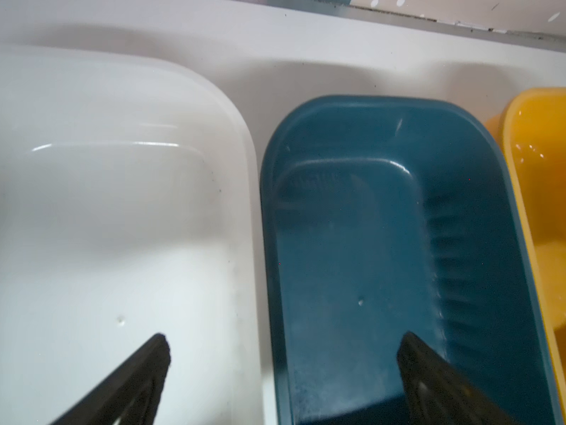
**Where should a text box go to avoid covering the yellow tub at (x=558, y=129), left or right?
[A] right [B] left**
B

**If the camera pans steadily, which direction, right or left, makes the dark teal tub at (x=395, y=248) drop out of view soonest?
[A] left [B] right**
A

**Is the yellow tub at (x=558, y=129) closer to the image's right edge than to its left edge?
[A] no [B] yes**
B

